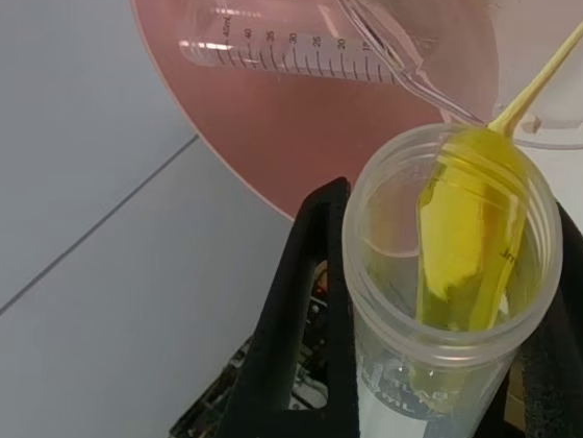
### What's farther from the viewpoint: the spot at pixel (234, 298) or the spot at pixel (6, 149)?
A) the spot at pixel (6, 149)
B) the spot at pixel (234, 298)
B)

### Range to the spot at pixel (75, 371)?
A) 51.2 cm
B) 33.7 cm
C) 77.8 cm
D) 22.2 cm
A)

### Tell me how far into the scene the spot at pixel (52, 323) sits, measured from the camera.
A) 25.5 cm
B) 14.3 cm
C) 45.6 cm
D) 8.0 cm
C)

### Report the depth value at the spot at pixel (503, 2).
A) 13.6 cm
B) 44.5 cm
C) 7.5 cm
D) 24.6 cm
D)

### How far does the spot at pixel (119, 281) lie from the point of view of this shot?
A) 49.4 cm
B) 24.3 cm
A)

